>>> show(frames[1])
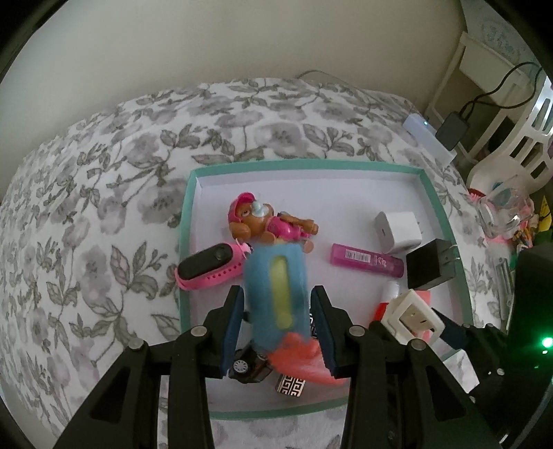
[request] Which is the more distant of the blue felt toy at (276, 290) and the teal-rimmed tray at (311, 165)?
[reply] the teal-rimmed tray
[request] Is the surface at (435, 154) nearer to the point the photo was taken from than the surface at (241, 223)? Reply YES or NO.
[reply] NO
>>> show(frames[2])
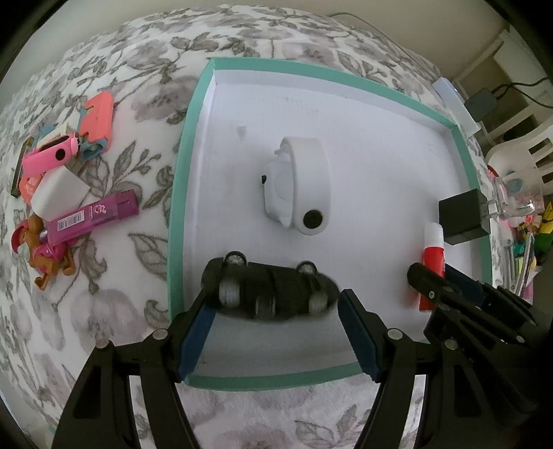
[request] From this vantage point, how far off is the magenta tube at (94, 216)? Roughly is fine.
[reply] 10 cm
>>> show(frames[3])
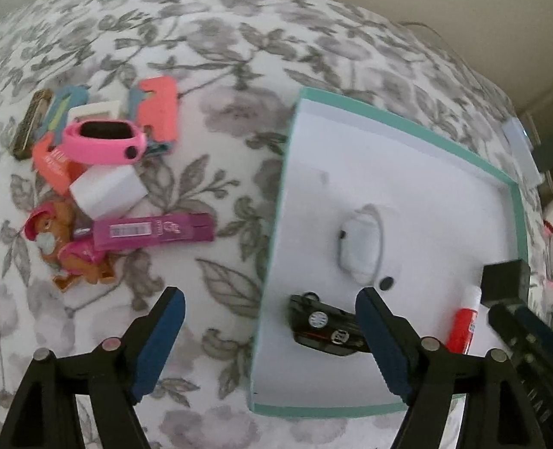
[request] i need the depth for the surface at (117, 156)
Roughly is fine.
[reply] 13 cm
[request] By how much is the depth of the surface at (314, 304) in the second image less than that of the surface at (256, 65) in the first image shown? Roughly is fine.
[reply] 23 cm
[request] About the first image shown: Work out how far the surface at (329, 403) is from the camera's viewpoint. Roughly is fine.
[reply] 13 cm
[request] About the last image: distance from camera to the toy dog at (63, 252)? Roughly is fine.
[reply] 13 cm
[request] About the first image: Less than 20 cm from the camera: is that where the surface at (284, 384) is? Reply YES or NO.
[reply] YES
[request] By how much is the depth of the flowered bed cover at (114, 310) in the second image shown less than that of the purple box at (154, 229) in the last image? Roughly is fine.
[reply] 4 cm
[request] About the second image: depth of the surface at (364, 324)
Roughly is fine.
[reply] 8 cm
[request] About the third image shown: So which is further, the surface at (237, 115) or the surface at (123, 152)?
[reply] the surface at (237, 115)
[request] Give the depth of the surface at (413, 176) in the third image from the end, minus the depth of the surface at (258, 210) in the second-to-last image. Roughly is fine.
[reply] 10 cm
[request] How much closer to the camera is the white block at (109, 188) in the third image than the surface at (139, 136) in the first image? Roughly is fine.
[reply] 13 cm
